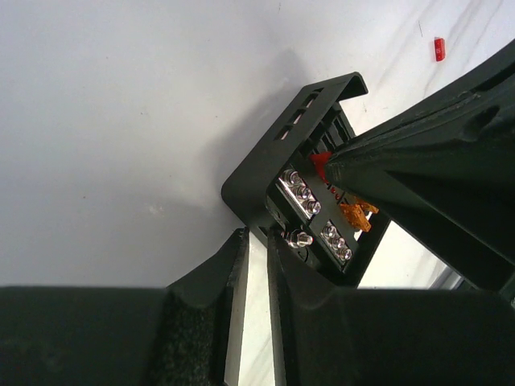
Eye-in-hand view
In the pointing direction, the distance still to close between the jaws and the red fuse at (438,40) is 0.195 meters.
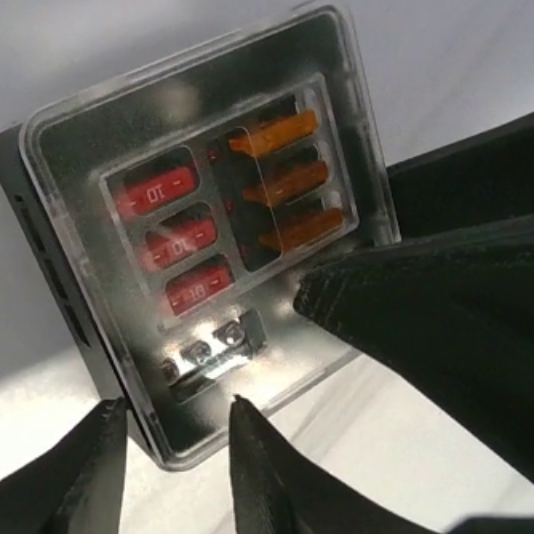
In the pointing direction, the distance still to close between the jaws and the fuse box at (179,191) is 0.019 meters.
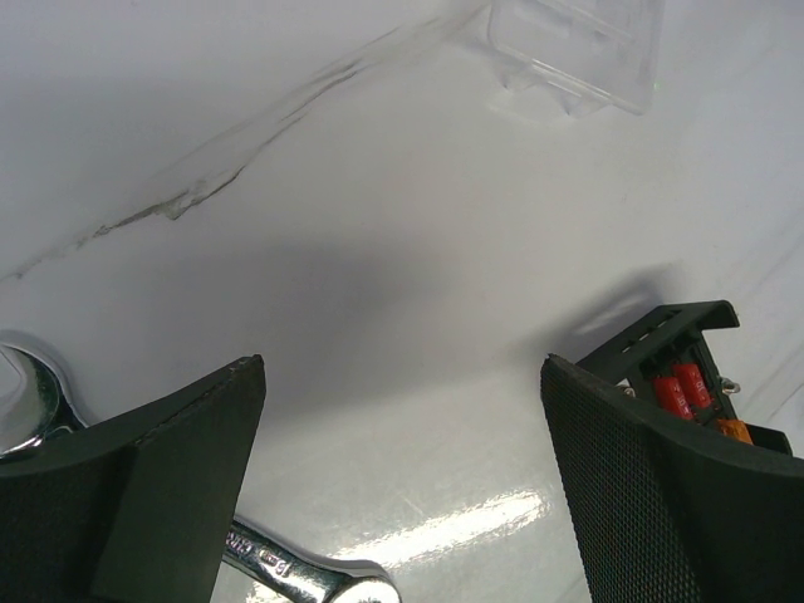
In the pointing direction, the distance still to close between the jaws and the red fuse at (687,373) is 0.025 meters.
